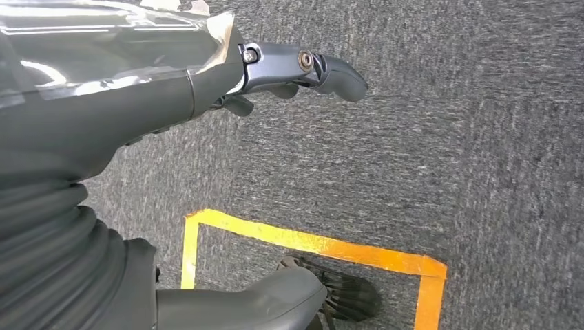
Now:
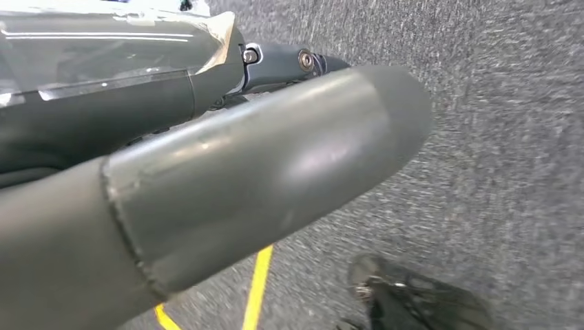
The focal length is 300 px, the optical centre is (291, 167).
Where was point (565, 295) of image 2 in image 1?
[376, 272]
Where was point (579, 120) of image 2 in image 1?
[386, 155]
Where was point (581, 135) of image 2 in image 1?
[387, 165]
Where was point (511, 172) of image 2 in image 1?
[347, 191]
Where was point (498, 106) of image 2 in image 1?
[339, 140]
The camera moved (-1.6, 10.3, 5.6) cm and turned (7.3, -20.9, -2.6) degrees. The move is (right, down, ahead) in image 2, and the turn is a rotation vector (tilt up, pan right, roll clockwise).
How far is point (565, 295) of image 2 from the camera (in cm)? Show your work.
Match in image 1: (376, 272)
Lens distortion: small
Corrected for the turn = (376, 272) rotated by (-7.3, 20.9, 2.6) degrees = (518, 353)
Disparity in y = 353 - 295 = 58 px
Pixels from centre = 353 - 167 = 186 px
Depth = (focal length · move down - pixels from centre · move ahead) / disparity = (300 · 10.3 - 186 · 5.6) / 58 = (3090 - 1041.6) / 58 = 2048.4 / 58 = 35.3 cm
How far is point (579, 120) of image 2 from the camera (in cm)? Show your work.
Match in image 1: (386, 155)
Lens distortion: small
Corrected for the turn = (386, 155) rotated by (-7.3, 20.9, 2.6) degrees = (530, 204)
Disparity in y = 204 - 120 = 84 px
Pixels from centre = 204 - 167 = 37 px
Depth = (focal length · move down - pixels from centre · move ahead) / disparity = (300 · 10.3 - 37 · 5.6) / 84 = (3090 - 207.2) / 84 = 2882.8 / 84 = 34.3 cm
